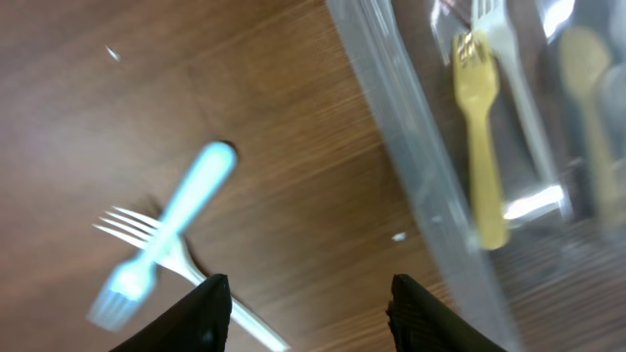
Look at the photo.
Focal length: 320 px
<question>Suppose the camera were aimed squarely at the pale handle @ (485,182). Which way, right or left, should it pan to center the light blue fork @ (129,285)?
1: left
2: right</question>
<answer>1</answer>
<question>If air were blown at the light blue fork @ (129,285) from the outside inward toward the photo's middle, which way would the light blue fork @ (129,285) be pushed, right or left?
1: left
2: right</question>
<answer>2</answer>
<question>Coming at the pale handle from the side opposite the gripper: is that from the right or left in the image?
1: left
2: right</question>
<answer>2</answer>
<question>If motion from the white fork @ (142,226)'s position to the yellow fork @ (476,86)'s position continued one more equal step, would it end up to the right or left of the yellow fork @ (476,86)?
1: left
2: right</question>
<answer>2</answer>
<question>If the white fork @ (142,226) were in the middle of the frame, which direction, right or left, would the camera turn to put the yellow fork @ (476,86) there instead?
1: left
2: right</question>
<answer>2</answer>
